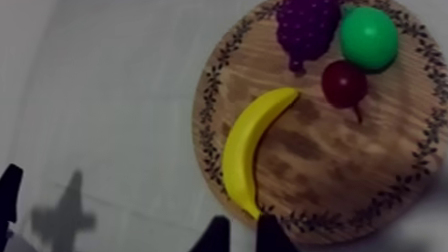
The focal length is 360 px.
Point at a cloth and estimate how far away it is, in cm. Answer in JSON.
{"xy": [77, 98], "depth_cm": 59.1}
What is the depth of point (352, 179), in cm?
35.6
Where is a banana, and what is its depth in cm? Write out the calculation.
Pixel: (245, 143)
Edge pixels: (235, 204), (271, 90)
Size in the image = sqrt((271 - 235)^2 + (204 - 90)^2) = 120 px
True size ≈ 13.0 cm
Distance = focal length * true size / size in the image = 360 * 13.0 / 120 = 39.0 cm
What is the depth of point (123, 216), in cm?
48.4
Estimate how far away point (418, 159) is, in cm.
32.6
